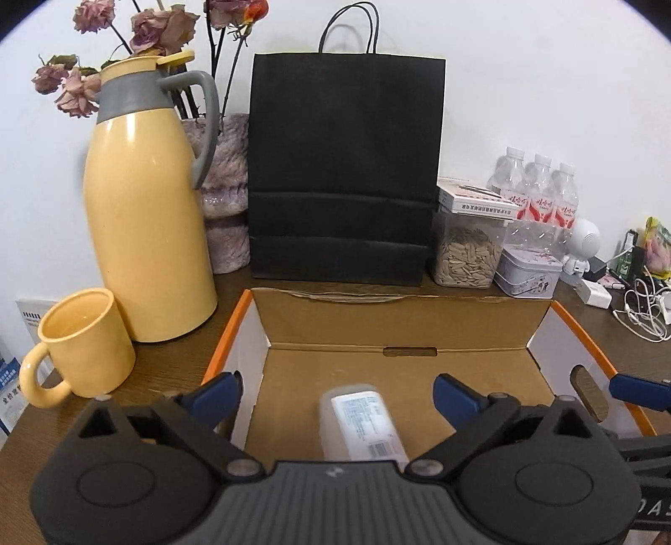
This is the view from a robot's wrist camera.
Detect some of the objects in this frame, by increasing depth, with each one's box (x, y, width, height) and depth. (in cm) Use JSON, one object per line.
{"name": "white plastic bottle", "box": [320, 384, 88, 87], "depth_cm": 16.8}
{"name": "yellow mug", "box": [19, 288, 116, 120], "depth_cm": 20.9}
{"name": "yellow thermos jug", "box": [83, 51, 136, 291], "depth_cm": 23.6}
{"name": "open cardboard box", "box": [203, 288, 452, 182], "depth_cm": 31.5}
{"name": "black paper bag", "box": [247, 2, 198, 283], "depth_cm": 36.6}
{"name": "pink fluffy vase", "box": [182, 114, 68, 160], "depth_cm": 38.7}
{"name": "white power adapter", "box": [575, 279, 37, 30], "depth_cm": 41.2}
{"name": "white tin box", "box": [494, 245, 68, 54], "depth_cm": 41.5}
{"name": "clear plastic jar", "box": [432, 210, 75, 78], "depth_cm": 41.5}
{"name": "white plastic bottle", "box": [551, 163, 28, 66], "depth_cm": 43.1}
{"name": "white plastic bottle", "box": [488, 147, 42, 72], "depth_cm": 43.8}
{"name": "white plastic bottle", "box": [524, 154, 33, 69], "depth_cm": 43.8}

